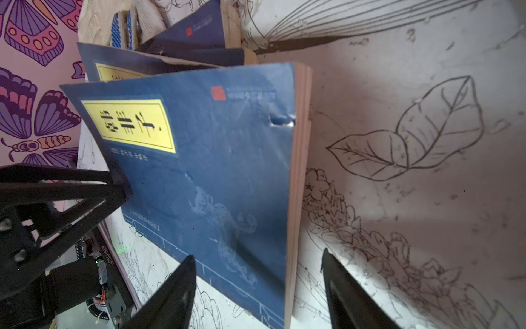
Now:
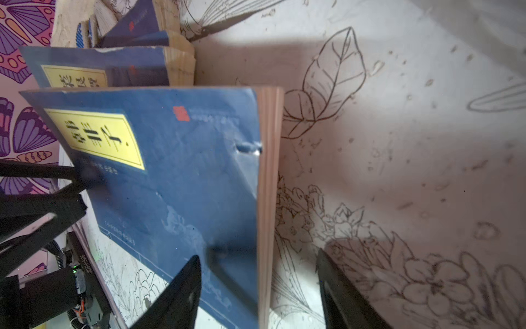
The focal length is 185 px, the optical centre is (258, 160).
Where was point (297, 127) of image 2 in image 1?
[384, 170]
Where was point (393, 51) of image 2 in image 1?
[524, 113]
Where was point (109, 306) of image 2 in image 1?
[131, 300]
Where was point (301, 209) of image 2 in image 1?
[379, 254]
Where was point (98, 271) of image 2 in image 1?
[121, 264]
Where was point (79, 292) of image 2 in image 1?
[101, 282]
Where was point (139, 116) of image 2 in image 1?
moved
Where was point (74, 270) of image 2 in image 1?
[96, 260]
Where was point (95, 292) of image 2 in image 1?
[117, 284]
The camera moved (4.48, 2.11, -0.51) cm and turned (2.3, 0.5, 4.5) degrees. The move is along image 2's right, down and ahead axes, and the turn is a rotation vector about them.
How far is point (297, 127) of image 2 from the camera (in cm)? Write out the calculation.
Match in image 1: (384, 170)
Lens distortion: small
Without the rotation = (384, 170) rotated by (-2.3, -0.5, -4.5) degrees = (383, 168)
Disparity in x = 383 - 297 = 86 px
Pixels from centre = 383 - 258 = 125 px
Depth = (focal length · move right - pixels from centre · move ahead) / disparity = (185 · 4.48 - 125 · (-0.51)) / 86 = (828.8 - (-63.75)) / 86 = 892.55 / 86 = 10.4 cm
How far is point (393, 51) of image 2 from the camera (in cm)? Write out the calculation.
Match in image 1: (524, 113)
Lens distortion: small, but non-square pixels can throw off triangulation
Depth ≈ 7.9 cm
